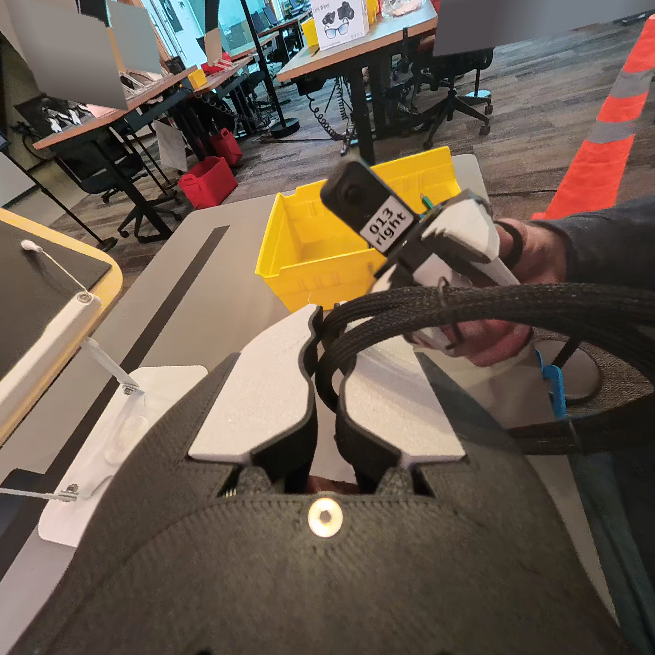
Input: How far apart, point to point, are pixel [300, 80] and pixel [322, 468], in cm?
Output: 188 centimetres
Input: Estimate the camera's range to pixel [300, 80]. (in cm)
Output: 146 centimetres
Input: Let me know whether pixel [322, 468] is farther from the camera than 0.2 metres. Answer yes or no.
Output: yes
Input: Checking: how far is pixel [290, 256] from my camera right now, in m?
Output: 0.47 metres
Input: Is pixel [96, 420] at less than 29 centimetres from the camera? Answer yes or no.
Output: no
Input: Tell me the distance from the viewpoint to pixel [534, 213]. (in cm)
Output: 135 centimetres
